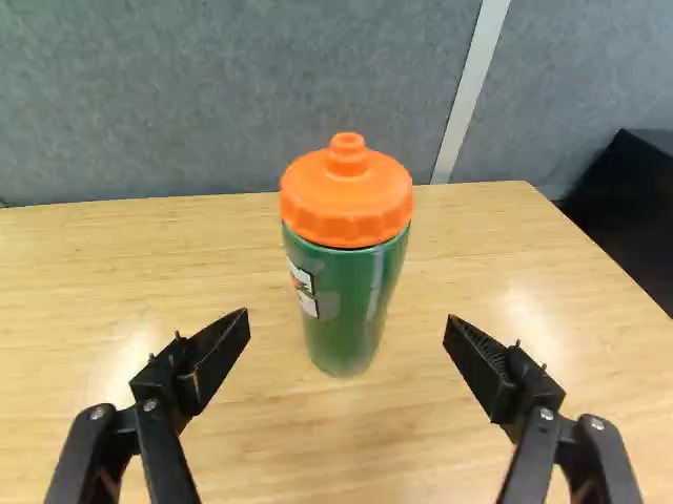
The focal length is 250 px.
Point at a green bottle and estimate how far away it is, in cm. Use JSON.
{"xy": [346, 305], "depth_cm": 14.3}
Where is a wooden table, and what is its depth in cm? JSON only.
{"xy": [137, 263], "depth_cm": 33.8}
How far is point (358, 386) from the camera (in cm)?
24.2
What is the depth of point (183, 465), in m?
0.082
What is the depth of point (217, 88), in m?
0.363
